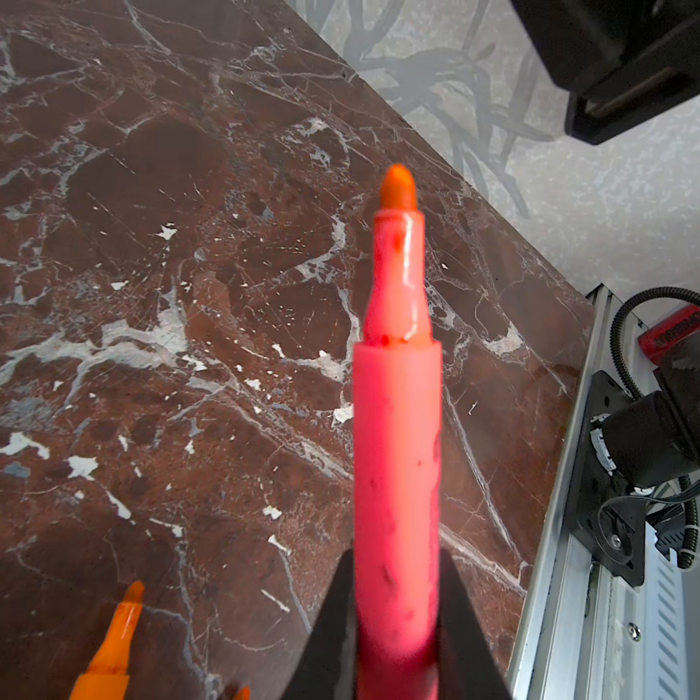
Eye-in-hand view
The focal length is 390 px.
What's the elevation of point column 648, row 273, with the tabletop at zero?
5.2 centimetres
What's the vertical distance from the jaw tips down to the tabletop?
11.1 centimetres
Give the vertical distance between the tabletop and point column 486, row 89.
7.6 centimetres
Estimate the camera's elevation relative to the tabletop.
20.3 centimetres
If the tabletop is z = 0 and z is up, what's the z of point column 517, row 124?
7.1 centimetres
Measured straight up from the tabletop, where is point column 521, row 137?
6.3 centimetres
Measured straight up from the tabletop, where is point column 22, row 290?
0.0 centimetres
